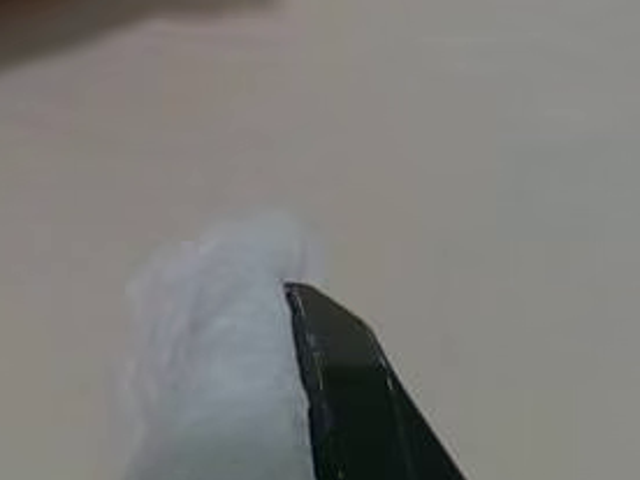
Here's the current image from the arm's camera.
How much further from the camera does the spot at <216, 63> appear to be than the tissue at pixel <214, 369>? A rough figure will do. -> 20cm.
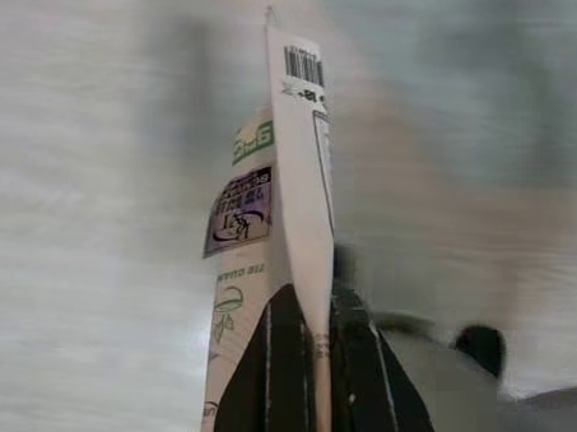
How much further from the camera does the spot at <65, 386> appear to be than the spot at <226, 205>? A rough figure will do. -> 40cm.
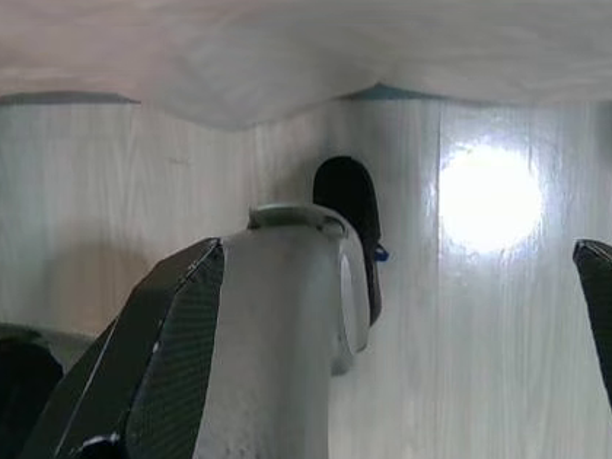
How much further from the camera does the wooden floor at pixel <513, 321> appear to be than the spot at <149, 321>? A rough figure will do. -> 55cm.
